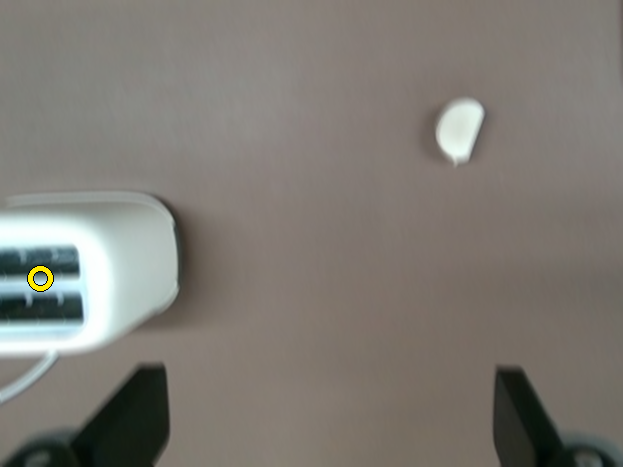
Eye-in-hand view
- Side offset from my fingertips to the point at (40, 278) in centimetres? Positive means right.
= -29
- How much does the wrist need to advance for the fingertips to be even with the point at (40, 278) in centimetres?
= 33
